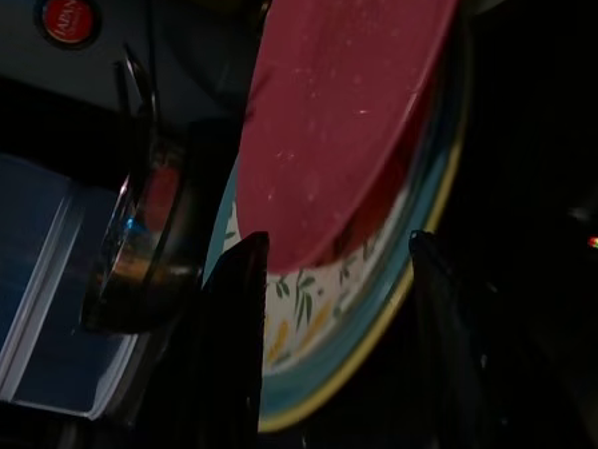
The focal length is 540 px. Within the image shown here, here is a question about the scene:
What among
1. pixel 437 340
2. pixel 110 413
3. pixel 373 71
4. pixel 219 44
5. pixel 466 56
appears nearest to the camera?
pixel 437 340

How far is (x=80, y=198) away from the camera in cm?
51.0

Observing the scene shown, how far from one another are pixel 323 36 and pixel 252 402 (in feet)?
0.739

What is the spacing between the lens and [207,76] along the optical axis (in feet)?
1.427

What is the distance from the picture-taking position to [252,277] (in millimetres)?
94

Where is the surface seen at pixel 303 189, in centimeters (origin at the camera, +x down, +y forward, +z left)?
(-1.6, 24.0, -0.2)

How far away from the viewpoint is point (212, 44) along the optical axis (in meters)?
0.433

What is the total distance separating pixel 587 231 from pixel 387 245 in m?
0.057

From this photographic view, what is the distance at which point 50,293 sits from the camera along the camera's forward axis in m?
0.474

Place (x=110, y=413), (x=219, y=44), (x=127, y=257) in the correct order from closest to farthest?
(x=127, y=257)
(x=219, y=44)
(x=110, y=413)

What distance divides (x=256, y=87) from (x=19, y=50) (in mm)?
212

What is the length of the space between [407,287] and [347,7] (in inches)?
5.99

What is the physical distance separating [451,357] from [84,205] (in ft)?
1.589

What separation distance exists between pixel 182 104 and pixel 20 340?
0.251 metres

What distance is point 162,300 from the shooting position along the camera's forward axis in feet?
1.236

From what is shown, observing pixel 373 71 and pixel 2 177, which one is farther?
pixel 2 177

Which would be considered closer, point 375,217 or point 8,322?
point 375,217

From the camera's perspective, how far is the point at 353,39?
23.5 cm

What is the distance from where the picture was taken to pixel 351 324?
175mm

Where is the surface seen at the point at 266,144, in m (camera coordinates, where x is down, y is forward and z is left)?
(-0.045, 0.296, 0.018)

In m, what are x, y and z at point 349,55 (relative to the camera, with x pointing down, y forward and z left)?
(-0.076, 0.235, -0.023)

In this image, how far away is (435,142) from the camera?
159mm
